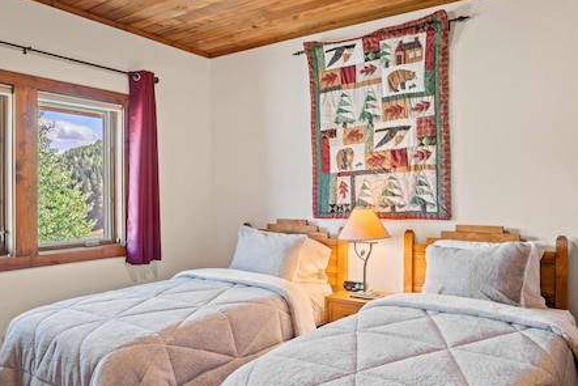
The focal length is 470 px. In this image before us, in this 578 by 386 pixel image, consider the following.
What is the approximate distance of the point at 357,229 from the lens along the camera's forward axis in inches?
122

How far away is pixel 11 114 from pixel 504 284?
3100mm

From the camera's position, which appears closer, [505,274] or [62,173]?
[505,274]

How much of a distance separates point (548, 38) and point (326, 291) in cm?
216

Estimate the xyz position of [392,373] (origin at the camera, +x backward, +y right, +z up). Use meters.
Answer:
(-1.63, 0.36, -0.63)

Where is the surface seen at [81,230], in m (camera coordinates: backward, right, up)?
(-3.43, -1.54, -0.28)

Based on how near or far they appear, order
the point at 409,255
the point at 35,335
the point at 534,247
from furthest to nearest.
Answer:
the point at 409,255, the point at 534,247, the point at 35,335

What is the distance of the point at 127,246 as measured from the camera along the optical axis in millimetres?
3553

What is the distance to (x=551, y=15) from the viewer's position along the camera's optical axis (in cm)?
282

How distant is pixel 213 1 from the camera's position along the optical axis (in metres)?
3.14

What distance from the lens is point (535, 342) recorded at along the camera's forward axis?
1943mm

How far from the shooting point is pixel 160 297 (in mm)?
2688

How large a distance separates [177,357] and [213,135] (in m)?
2.58

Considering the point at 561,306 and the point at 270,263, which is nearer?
the point at 561,306

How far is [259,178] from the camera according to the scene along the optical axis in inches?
160

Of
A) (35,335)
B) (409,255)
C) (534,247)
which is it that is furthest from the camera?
(409,255)

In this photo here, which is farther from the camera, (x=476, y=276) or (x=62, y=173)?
(x=62, y=173)

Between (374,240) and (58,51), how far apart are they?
251 cm

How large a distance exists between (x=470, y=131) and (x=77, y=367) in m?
2.62

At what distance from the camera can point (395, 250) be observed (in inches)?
131

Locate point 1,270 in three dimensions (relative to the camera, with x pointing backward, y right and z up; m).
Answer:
(-2.87, -1.78, -0.48)

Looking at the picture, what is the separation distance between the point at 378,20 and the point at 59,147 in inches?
97.6

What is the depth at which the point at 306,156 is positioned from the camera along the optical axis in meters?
3.76
